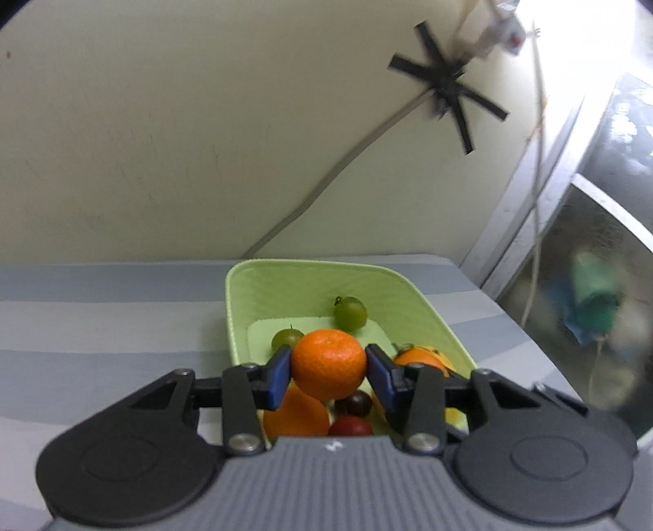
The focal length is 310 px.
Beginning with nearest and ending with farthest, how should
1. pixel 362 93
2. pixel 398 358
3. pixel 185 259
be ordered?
pixel 398 358 < pixel 362 93 < pixel 185 259

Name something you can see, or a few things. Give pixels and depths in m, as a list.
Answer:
- green basket [286, 286]: 0.264 m

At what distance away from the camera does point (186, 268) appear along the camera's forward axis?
0.296 meters

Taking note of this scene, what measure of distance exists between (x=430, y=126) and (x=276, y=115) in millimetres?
196

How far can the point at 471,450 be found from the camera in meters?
0.053

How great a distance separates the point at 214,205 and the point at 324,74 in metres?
0.171

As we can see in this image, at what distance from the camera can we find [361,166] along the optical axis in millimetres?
336

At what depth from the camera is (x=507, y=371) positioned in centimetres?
30.9

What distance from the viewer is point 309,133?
0.282m

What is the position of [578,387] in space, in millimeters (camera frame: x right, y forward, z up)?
(472, 419, -204)

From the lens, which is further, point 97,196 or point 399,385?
point 97,196

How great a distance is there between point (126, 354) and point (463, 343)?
0.343 metres

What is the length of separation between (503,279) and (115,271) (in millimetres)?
636

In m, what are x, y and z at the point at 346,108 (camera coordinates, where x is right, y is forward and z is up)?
(0.013, 0.278, 0.177)

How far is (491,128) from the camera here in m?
0.371

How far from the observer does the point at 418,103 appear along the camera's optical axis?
11.86 inches

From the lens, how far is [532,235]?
0.486m

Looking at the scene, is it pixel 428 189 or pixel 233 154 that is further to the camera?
pixel 428 189
